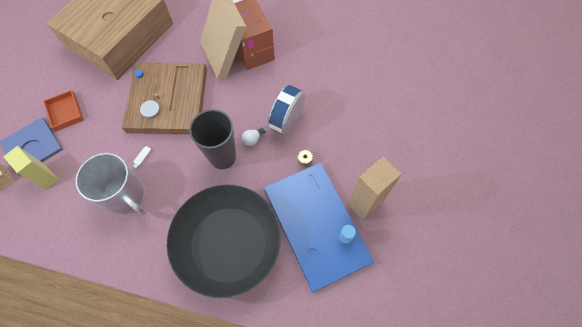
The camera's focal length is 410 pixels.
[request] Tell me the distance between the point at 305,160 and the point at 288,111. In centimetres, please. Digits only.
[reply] 9.3
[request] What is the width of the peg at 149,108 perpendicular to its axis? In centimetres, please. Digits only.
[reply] 3.5
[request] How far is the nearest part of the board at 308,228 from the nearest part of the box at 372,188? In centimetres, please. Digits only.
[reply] 0.9
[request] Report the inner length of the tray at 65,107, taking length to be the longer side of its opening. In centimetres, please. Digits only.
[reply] 6.1
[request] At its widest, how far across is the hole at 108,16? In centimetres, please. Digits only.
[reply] 2.3
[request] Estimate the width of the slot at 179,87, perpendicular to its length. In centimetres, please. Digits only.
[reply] 2.4
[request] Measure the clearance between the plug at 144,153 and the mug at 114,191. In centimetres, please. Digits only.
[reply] 1.5
